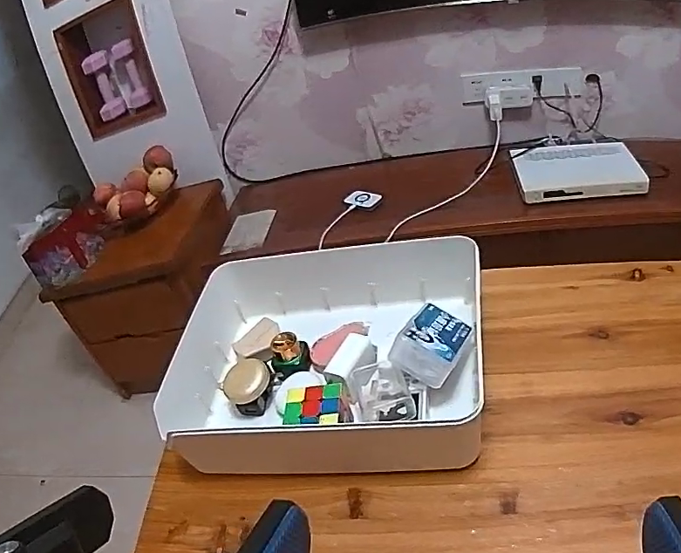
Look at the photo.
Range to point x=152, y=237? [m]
roughly 1.32 m
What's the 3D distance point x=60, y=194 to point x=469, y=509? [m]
roughly 1.32 m
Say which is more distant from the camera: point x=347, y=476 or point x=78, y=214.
point x=78, y=214
